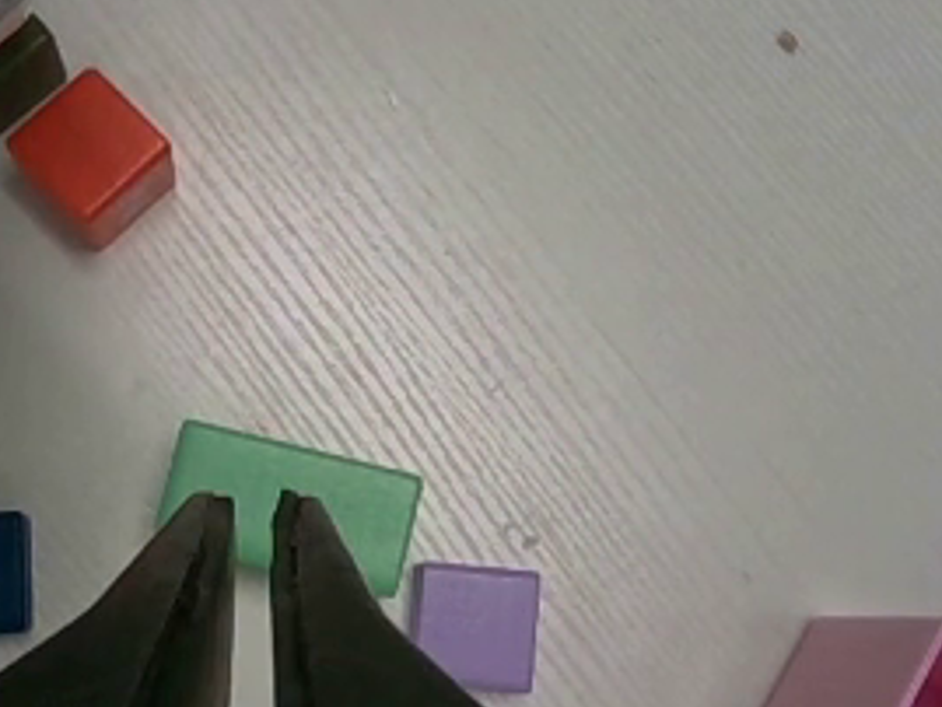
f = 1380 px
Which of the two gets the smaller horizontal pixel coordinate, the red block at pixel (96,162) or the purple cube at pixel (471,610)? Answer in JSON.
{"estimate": "the red block"}
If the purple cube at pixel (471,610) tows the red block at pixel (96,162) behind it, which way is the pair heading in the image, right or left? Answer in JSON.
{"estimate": "right"}
